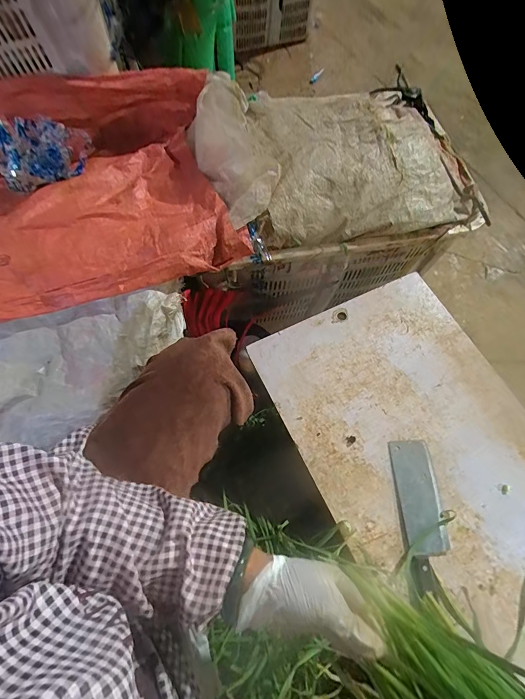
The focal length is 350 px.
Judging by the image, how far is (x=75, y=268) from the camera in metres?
0.578

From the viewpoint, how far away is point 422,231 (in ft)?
2.476

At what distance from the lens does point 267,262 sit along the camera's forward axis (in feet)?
2.371

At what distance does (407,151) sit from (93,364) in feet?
2.445

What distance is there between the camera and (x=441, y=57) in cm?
156.6

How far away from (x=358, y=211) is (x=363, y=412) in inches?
15.58

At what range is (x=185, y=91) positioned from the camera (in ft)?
2.542

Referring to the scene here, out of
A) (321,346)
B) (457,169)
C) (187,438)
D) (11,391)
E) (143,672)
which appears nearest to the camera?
(143,672)

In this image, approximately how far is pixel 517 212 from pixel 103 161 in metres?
1.386

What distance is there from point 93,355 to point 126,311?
89mm

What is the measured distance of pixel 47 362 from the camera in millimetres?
575

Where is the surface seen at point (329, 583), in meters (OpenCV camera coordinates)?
(0.063, 0.222, 0.330)

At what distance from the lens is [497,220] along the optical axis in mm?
1280

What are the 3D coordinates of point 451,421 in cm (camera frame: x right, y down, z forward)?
(34.3, 13.1, 63.5)

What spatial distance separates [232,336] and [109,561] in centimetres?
33.2

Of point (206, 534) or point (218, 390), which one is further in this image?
point (218, 390)

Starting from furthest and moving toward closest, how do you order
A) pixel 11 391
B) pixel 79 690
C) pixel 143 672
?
1. pixel 11 391
2. pixel 143 672
3. pixel 79 690

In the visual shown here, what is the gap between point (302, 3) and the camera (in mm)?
1675

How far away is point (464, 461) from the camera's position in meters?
0.609

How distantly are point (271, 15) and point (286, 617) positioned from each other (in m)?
2.354

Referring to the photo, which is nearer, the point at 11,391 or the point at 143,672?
the point at 143,672

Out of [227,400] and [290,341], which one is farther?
[290,341]

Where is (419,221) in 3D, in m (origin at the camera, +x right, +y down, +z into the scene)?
(0.325, -0.264, 0.727)
